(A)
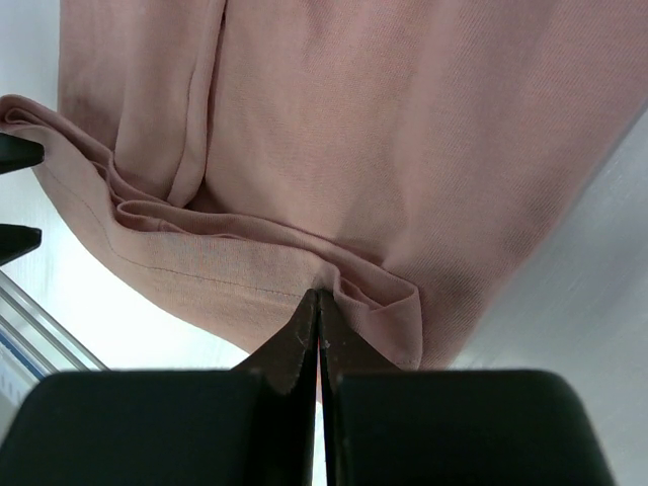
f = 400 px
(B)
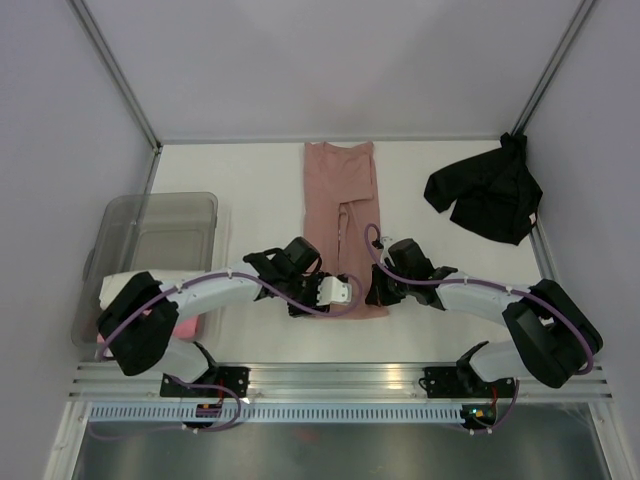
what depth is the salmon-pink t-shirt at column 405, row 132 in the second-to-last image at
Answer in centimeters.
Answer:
12.5 centimeters
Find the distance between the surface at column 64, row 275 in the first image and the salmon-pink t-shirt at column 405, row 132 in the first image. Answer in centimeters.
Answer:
23.3 centimeters
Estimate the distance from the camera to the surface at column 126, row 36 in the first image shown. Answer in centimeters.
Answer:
16.6 centimeters
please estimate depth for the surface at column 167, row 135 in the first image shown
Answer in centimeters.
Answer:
16.7 centimeters
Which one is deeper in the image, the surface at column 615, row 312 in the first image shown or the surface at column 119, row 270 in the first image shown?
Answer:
the surface at column 119, row 270 in the first image shown
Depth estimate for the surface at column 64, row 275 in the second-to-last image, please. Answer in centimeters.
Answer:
24.8 centimeters
